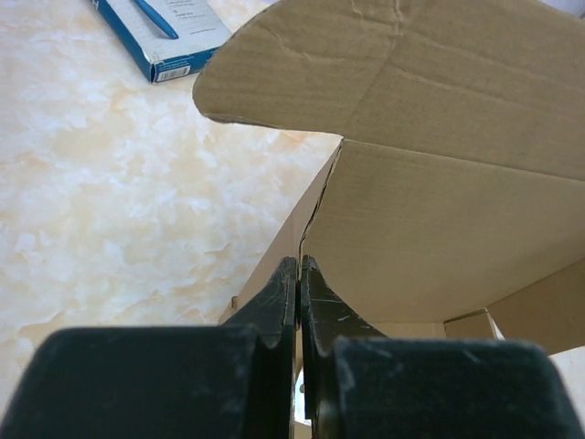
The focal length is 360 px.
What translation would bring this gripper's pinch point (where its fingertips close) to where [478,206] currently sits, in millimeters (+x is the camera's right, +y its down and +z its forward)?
(95, -26, 38)

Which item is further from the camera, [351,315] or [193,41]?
[193,41]

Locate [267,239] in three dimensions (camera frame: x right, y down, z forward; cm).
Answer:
(-3.1, 2.0, 37.0)

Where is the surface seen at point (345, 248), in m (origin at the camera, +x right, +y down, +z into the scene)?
(0.028, 0.017, 0.212)

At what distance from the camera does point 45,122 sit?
33.7 cm

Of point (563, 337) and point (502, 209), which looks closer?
point (502, 209)

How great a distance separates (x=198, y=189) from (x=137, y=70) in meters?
0.162

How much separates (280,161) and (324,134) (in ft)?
0.269

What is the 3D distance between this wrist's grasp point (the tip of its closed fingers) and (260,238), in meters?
0.222

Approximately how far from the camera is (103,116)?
362 millimetres

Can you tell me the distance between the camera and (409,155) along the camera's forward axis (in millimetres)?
146

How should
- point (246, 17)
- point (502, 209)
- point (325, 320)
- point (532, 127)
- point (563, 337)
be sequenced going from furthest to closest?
point (246, 17)
point (563, 337)
point (502, 209)
point (532, 127)
point (325, 320)

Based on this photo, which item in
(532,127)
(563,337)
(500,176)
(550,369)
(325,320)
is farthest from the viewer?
(563,337)

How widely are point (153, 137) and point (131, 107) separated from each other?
0.140 ft

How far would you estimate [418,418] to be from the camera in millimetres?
29

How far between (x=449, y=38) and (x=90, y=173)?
33.1 centimetres

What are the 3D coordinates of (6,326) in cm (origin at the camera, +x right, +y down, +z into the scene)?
(-21.6, 7.9, 26.3)

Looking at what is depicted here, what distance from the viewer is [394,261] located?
23.9 centimetres

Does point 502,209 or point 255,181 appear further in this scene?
point 255,181

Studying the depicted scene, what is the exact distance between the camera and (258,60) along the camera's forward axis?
9.8 centimetres

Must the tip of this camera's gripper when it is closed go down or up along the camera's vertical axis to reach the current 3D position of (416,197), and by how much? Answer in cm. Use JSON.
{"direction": "up", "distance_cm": 3.0}

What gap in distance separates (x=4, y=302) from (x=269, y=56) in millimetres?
294

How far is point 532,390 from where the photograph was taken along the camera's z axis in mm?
30

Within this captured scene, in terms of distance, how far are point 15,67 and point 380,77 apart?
1.314ft

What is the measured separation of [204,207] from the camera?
0.360 metres

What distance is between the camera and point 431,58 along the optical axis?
0.357ft

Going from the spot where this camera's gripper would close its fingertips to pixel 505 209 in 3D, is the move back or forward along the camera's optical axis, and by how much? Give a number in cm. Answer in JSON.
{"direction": "forward", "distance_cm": 4.6}
